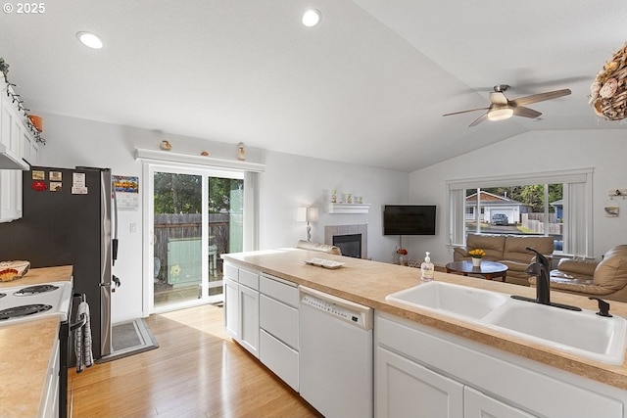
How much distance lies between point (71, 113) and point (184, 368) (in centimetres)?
285

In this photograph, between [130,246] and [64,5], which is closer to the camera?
[64,5]

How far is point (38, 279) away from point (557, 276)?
5.73 m

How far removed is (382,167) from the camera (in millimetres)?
6488

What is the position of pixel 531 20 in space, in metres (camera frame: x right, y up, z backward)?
(1.52, 1.32, -2.01)

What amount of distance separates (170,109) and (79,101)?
81 centimetres

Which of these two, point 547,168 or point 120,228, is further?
point 547,168

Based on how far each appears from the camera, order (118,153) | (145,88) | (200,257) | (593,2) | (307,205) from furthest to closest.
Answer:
(307,205), (200,257), (118,153), (145,88), (593,2)

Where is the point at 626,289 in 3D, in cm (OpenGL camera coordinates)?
(318, -82, -292)

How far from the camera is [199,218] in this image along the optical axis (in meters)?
4.20

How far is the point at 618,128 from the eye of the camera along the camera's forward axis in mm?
4391

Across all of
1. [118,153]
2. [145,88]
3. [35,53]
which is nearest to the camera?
[35,53]

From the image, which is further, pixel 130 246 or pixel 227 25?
pixel 130 246

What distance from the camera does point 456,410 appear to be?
1153mm

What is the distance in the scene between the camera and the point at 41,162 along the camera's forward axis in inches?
115

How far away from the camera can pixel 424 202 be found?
6.91 meters

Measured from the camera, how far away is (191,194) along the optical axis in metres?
4.12

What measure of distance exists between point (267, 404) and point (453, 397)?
4.49 feet

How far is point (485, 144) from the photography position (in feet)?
19.1

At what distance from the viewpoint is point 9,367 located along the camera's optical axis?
0.89 metres

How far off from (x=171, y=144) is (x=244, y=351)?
269 centimetres

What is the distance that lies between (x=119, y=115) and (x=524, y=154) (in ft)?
21.4

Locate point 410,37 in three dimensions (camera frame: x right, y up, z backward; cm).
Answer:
(87, 152, -256)
